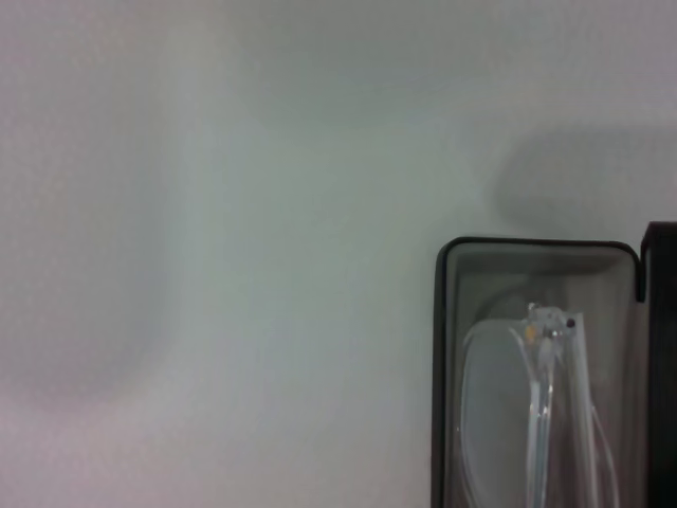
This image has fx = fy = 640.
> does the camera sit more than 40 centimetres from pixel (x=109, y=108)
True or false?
false
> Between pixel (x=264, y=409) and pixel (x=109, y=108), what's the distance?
12.4 centimetres
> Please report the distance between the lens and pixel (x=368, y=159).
24.3 centimetres
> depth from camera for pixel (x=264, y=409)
23.3 centimetres
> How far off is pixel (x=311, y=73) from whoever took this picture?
24.3 centimetres
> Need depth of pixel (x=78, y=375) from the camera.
23.0 centimetres
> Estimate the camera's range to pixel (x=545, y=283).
23.9 centimetres
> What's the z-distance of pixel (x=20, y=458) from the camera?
22.7 centimetres
